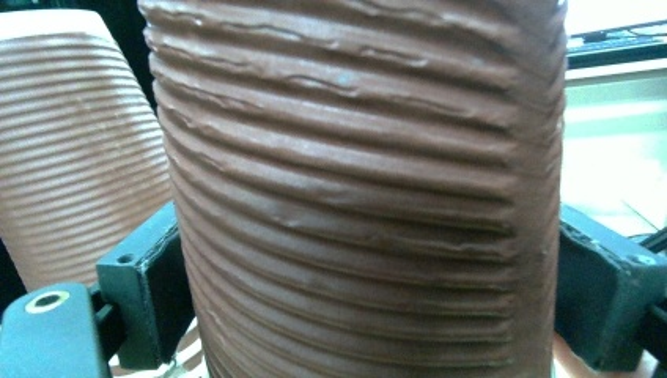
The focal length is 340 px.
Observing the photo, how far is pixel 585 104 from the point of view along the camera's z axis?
4.338 feet

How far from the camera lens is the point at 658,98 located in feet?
4.142

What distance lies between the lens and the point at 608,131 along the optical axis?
4.402 ft

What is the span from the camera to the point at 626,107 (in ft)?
4.251

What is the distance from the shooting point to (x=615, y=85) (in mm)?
1277

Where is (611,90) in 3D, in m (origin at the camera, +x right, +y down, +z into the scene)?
(1.056, -0.372, 1.286)

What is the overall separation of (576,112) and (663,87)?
0.272 metres

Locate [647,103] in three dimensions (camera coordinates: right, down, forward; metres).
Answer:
(1.182, -0.321, 1.276)

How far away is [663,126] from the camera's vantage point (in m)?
1.296

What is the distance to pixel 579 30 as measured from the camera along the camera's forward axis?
4.997ft

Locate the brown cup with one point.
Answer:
(370, 180)

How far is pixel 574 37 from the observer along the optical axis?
4.985 feet
